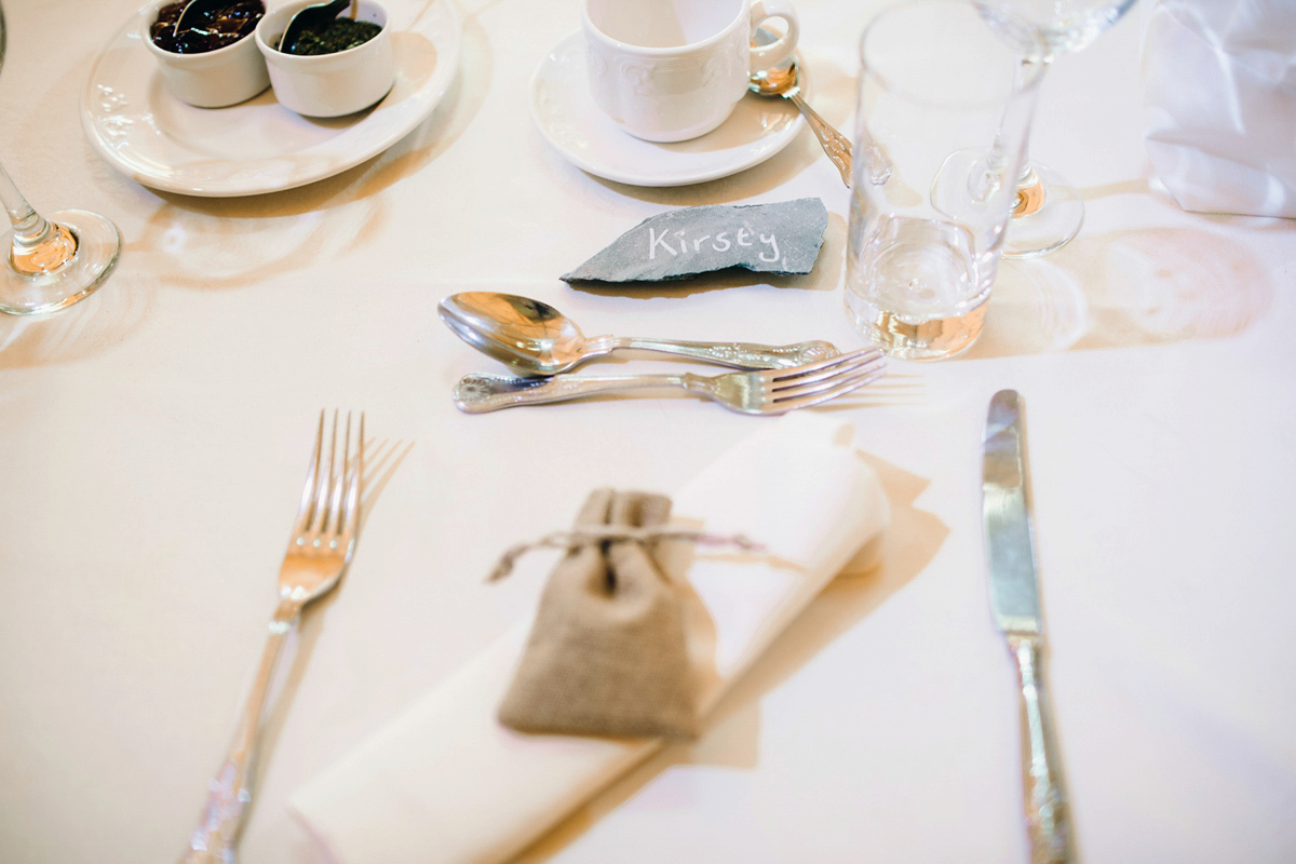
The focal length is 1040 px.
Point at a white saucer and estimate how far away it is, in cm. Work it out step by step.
Position in the image: (640, 156)
Opposite edges: (531, 109), (785, 145)
Apparent span = √((785 - 531)² + (145 - 109)²) = 257 px
True span ≈ 14.0 cm
Depth = focal length × true span / apparent span = 1040 × 14.0 / 257 = 56.7 cm
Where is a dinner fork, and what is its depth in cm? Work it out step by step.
Position in the image: (711, 387)
Opposite edges: (454, 394), (881, 375)
Apparent span = √((881 - 454)² + (394 - 375)²) = 427 px
True span ≈ 18.9 cm
Depth = focal length × true span / apparent span = 1040 × 18.9 / 427 = 46.0 cm
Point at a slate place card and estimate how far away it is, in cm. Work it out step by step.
Position in the image: (713, 242)
Opposite edges: (559, 277), (827, 225)
Apparent span = √((827 - 559)² + (277 - 225)²) = 273 px
True span ≈ 13.4 cm
Depth = focal length × true span / apparent span = 1040 × 13.4 / 273 = 51.0 cm
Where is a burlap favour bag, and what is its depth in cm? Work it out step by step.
Position in the image: (608, 635)
Opposite edges: (595, 733), (626, 493)
Apparent span = √((626 - 595)² + (733 - 493)²) = 242 px
True span ≈ 8.2 cm
Depth = focal length × true span / apparent span = 1040 × 8.2 / 242 = 35.2 cm
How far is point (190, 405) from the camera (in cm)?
48.8
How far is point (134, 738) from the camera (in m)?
0.393
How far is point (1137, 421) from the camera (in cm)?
44.7
